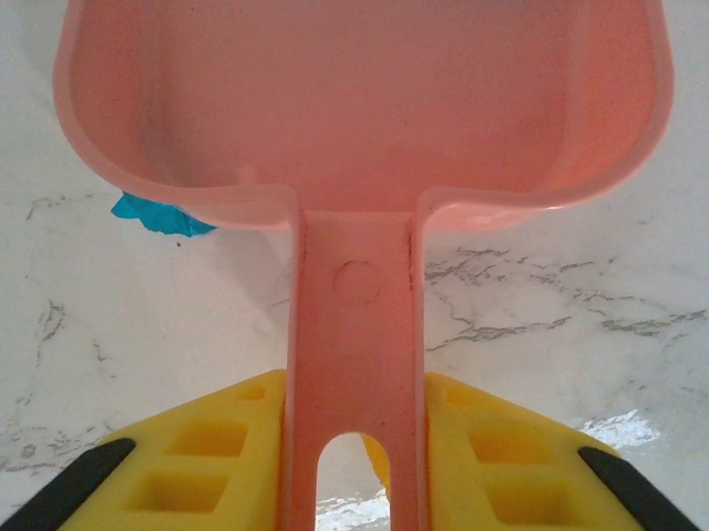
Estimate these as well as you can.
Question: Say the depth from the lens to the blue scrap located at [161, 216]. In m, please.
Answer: 0.127 meters

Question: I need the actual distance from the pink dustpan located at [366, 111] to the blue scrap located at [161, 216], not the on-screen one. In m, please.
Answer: 0.068 meters

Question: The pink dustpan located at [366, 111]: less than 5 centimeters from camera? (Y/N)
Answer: N

